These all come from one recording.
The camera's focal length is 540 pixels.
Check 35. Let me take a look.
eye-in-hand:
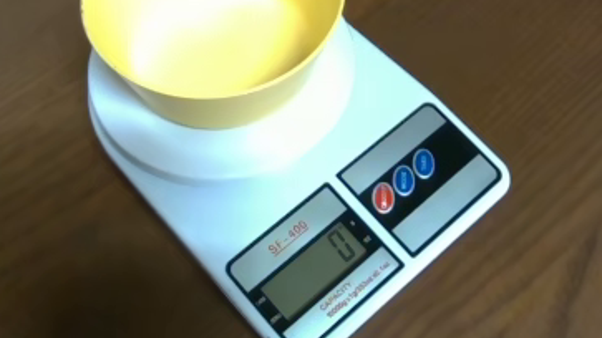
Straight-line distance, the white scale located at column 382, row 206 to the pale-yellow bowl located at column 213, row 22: 13.2 centimeters.
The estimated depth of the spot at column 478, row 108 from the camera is 32.4 centimeters.
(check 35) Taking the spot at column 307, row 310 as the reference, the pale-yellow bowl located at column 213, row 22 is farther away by 4.6 centimeters.
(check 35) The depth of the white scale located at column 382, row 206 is 27.2 centimeters.
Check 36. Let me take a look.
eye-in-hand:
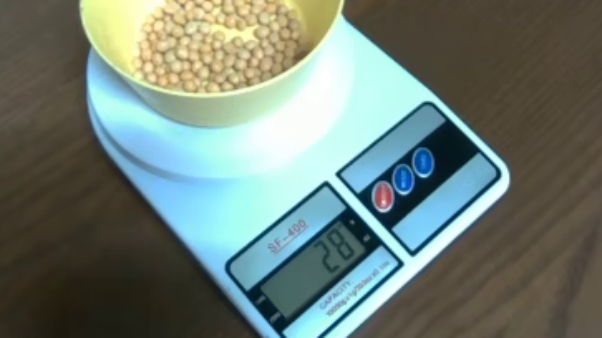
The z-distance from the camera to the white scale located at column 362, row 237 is 26.4 centimeters.
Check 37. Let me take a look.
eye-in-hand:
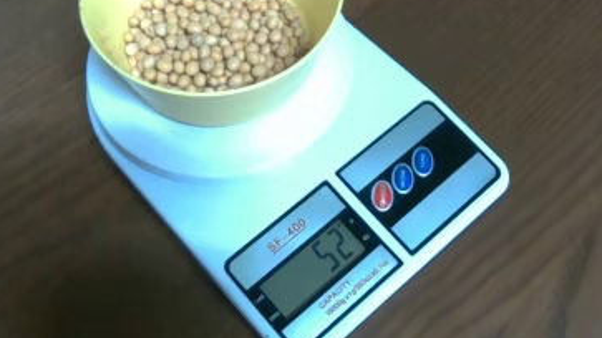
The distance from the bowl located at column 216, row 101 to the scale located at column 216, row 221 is 6.2 centimeters.
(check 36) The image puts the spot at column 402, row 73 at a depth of 30.4 centimeters.
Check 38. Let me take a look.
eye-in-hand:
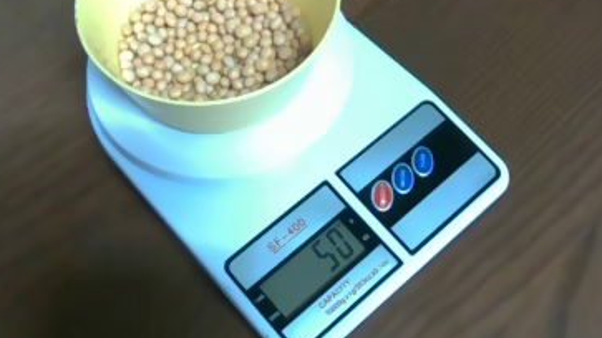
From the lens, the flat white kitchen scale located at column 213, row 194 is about 26.3 centimeters away.
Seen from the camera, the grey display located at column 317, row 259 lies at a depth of 25.5 centimeters.
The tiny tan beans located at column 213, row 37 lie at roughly 27.2 centimeters from the camera.
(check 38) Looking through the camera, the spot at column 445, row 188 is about 27.8 centimeters away.
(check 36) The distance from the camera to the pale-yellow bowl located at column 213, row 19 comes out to 29.1 centimeters.
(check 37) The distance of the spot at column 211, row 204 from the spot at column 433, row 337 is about 12.5 centimeters.
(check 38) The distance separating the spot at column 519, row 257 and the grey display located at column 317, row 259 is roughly 10.6 centimeters.
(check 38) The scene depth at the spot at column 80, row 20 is 23.2 centimeters.
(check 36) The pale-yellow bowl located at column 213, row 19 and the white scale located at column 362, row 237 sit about 13.9 centimeters from each other.
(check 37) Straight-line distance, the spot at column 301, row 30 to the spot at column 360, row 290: 13.1 centimeters.
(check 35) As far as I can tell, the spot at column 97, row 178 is 29.3 centimeters from the camera.
